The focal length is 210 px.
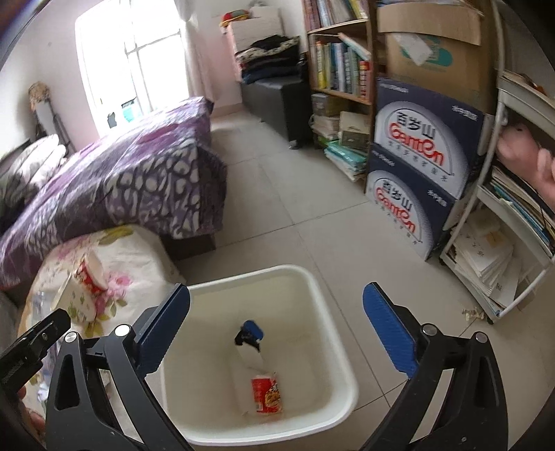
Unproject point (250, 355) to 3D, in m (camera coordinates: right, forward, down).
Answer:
(-0.054, 0.370, 0.256)

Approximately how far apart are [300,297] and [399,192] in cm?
49.8

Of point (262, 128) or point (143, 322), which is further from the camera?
point (262, 128)

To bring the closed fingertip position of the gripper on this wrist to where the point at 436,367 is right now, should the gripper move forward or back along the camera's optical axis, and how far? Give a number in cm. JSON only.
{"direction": "back", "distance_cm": 8.8}

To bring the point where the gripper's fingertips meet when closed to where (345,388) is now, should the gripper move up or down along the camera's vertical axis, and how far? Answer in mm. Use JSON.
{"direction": "down", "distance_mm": 144}

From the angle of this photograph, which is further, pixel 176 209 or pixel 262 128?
pixel 262 128

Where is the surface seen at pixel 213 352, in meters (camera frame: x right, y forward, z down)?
(-0.124, 0.353, 0.246)

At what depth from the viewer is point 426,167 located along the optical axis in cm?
46.2

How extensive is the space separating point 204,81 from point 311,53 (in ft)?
5.054

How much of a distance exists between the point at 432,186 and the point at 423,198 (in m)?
0.054

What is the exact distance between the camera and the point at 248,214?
0.813m

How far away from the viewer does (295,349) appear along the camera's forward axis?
0.408 meters

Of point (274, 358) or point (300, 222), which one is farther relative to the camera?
point (300, 222)

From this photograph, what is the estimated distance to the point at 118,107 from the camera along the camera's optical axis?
1.731 metres

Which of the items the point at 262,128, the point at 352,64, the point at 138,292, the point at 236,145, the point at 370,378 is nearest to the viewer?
the point at 138,292

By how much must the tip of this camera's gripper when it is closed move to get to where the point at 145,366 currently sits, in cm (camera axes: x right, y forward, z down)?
(-5.0, -7.5, 1.5)

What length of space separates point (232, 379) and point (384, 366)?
34.6 cm

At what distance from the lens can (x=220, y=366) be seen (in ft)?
1.180

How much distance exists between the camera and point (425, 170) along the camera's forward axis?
1.547ft

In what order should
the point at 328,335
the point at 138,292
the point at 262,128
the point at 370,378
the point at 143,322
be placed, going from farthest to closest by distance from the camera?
the point at 262,128
the point at 370,378
the point at 138,292
the point at 328,335
the point at 143,322

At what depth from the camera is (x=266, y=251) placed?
26.37 inches

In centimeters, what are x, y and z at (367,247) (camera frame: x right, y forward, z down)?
(28.4, 63.2, 6.4)

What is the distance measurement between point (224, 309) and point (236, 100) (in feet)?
7.898

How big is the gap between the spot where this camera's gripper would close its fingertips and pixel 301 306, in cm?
22.0

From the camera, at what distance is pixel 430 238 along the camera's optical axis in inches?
19.94

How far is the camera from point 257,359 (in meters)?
0.372

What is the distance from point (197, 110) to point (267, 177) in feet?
1.599
